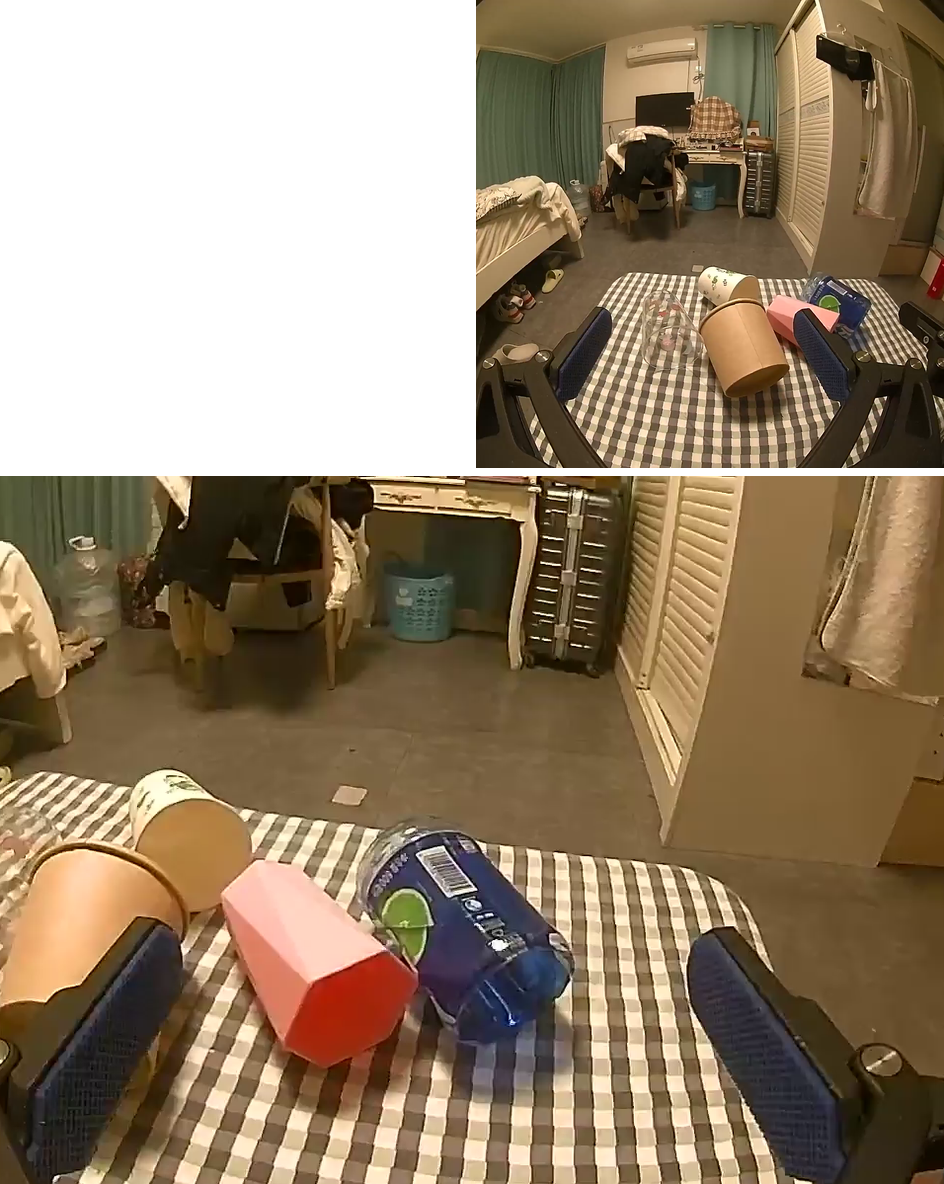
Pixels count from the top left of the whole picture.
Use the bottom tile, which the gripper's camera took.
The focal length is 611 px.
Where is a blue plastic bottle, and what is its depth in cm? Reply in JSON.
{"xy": [478, 937], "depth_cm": 24.5}
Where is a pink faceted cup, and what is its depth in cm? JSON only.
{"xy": [320, 962], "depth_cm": 22.9}
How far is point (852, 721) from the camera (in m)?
1.061
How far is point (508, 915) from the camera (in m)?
0.256
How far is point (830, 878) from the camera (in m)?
1.180
